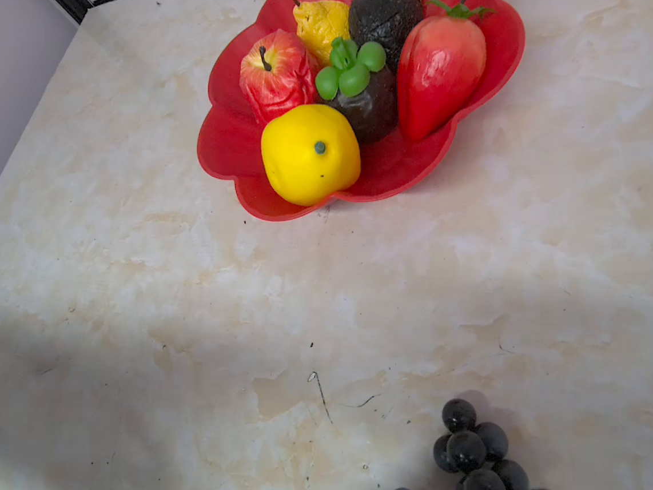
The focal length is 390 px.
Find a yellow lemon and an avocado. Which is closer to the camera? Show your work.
Yellow lemon: at (309, 141), depth ≈ 23.4 cm
Avocado: at (385, 10), depth ≈ 28.3 cm
Depths: 23.4 < 28.3
Answer: yellow lemon
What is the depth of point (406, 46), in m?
0.262
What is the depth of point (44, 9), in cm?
62.8
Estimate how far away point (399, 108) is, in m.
0.280
